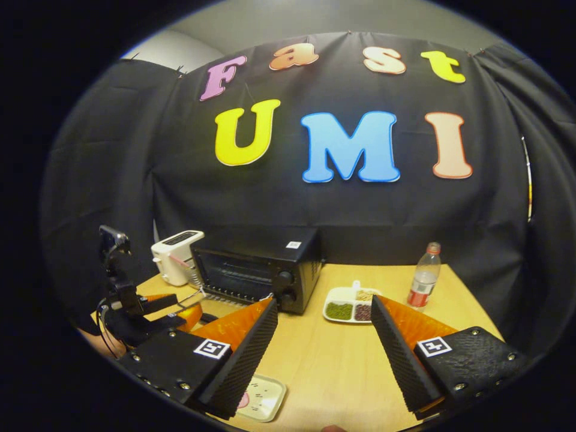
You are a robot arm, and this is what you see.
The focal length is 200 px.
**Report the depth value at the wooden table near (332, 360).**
27.3 centimeters.

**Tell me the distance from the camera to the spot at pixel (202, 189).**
83.0 centimeters.

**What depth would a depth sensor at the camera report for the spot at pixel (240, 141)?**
72.9 centimeters.

